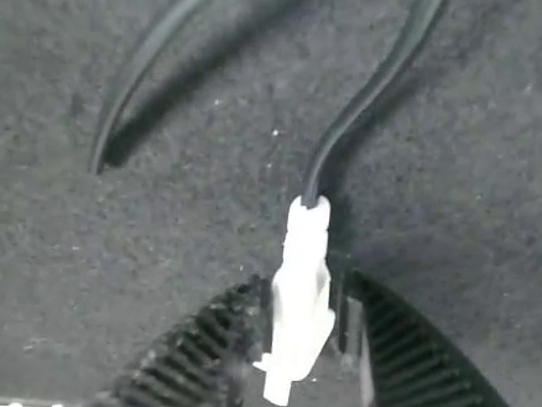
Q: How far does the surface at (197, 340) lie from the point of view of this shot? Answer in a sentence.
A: Looking through the camera, the surface at (197, 340) is about 4.2 inches away.
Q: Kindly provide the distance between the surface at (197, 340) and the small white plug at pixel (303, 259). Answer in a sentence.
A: The segment joining the surface at (197, 340) and the small white plug at pixel (303, 259) has a length of 1.0 inches.
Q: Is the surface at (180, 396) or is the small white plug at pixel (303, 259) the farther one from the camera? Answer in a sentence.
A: Of the surface at (180, 396) and the small white plug at pixel (303, 259), the one with the larger depth is the small white plug at pixel (303, 259).
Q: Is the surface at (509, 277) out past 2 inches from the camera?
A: Yes.
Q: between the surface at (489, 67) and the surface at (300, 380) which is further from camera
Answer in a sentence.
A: Of the surface at (489, 67) and the surface at (300, 380), the camera is farther from the surface at (300, 380).
